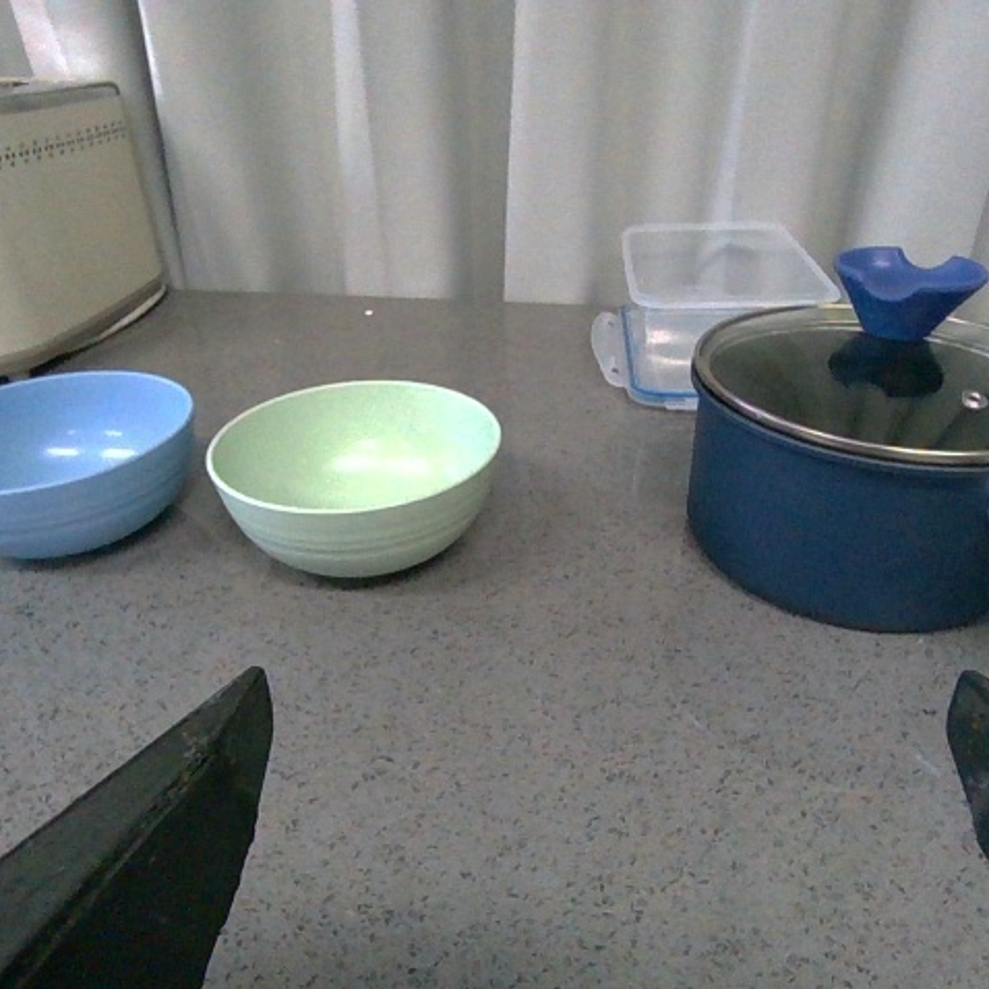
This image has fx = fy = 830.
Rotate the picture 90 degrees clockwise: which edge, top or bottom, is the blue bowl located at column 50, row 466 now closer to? Top
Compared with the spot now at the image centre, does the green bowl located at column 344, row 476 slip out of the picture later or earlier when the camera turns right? Earlier
